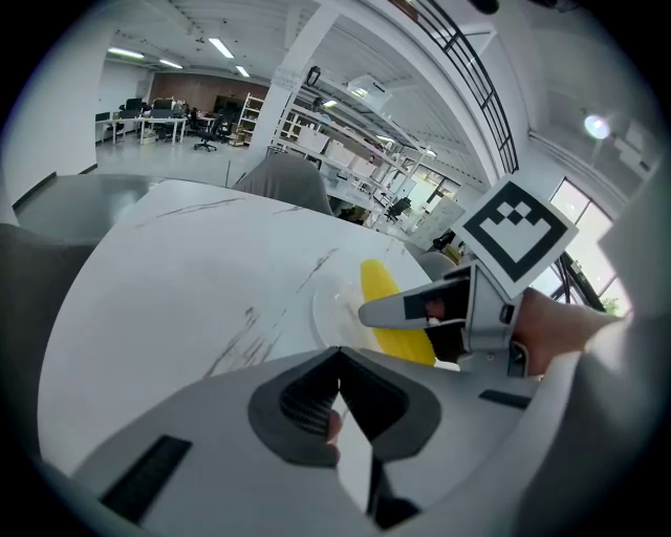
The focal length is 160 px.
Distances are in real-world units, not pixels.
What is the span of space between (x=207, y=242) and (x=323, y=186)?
593 mm

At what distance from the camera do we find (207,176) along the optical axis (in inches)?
79.46

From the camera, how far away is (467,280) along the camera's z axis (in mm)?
93

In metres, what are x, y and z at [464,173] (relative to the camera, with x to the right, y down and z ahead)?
(3.873, -2.869, 3.538)

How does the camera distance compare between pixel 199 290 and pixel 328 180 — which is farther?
pixel 328 180

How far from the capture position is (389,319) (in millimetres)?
135

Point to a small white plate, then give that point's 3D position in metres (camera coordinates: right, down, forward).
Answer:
(334,307), at (-0.001, 0.050, 0.199)

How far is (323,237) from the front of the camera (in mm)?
317

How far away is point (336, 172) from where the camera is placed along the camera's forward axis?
2.05 metres

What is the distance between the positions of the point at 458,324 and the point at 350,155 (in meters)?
2.36

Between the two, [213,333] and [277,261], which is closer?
[213,333]

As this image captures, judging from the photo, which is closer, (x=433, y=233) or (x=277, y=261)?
(x=277, y=261)

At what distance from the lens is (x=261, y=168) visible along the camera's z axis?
53.6cm

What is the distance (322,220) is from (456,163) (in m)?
5.33

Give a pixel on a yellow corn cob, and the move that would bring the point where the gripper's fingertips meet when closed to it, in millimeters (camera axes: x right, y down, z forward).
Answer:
(399, 341), offset (55, 18, 32)

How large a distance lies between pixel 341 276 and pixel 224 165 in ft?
13.35

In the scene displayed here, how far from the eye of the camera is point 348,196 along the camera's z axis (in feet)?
7.81

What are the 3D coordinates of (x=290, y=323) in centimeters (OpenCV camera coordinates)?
(-4.8, 5.8, 16.0)

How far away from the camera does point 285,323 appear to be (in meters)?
0.16
